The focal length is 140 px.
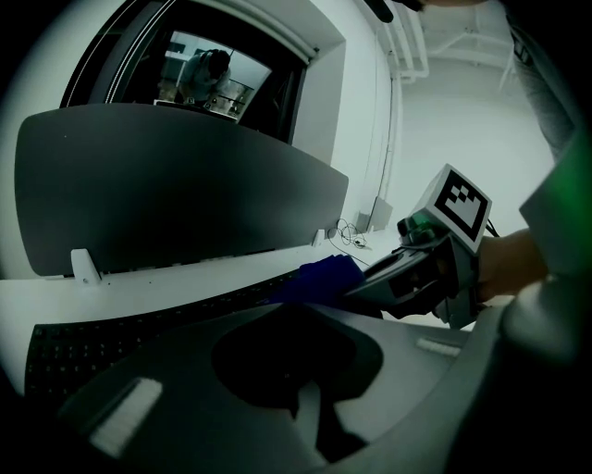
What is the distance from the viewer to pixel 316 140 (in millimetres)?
519

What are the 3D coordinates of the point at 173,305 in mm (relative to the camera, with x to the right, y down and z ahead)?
(-158, 95, 139)

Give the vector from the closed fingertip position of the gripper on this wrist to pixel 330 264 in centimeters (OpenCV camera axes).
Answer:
(3.3, -2.1, 3.9)

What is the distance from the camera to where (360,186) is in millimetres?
805

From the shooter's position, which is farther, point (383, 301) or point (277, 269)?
point (277, 269)

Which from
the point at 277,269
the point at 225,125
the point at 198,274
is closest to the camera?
the point at 225,125

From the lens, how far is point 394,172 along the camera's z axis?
114.5 cm

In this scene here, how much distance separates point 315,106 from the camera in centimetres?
49.4

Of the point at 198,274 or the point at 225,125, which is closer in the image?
the point at 225,125

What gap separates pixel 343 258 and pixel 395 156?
156.6cm

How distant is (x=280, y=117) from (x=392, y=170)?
3.792ft

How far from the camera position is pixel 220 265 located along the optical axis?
25.0 centimetres

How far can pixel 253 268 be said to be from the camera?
0.876 feet

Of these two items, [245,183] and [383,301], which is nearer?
[383,301]

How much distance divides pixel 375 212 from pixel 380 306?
33.74 inches

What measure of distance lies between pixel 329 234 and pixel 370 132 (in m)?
0.791

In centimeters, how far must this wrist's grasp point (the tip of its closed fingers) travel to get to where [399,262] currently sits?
10.1

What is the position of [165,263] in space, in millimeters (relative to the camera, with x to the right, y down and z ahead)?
(-212, 48, 182)

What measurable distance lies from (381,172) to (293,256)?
1.305 m

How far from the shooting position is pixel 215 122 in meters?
0.161

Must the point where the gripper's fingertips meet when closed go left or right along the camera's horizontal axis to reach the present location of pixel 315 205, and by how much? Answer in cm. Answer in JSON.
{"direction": "right", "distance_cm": 5.7}

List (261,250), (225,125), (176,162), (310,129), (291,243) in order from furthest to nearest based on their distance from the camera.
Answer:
(310,129) > (291,243) > (261,250) > (225,125) > (176,162)

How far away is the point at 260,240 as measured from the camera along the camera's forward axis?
0.304 metres

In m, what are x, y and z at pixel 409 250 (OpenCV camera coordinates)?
(0.134, 0.018, 0.134)

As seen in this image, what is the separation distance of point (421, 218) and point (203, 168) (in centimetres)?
29.8

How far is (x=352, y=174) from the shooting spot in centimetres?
66.9
